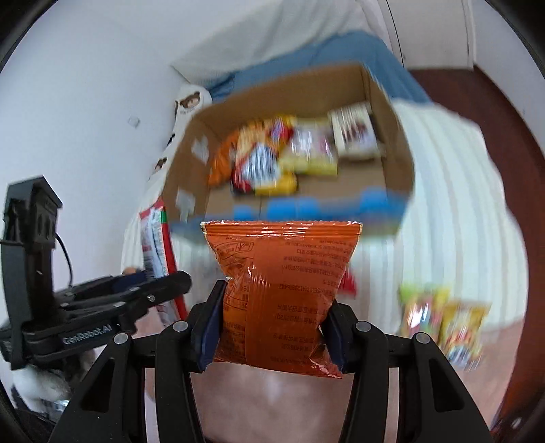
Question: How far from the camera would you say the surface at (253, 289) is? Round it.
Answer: 3 in

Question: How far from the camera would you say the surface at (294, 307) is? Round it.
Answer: 3 in

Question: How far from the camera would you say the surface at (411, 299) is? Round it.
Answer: 9 in

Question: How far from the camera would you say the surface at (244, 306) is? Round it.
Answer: 3 in

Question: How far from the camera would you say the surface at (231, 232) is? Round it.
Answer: 4 in

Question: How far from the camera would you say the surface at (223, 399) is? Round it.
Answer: 9 in

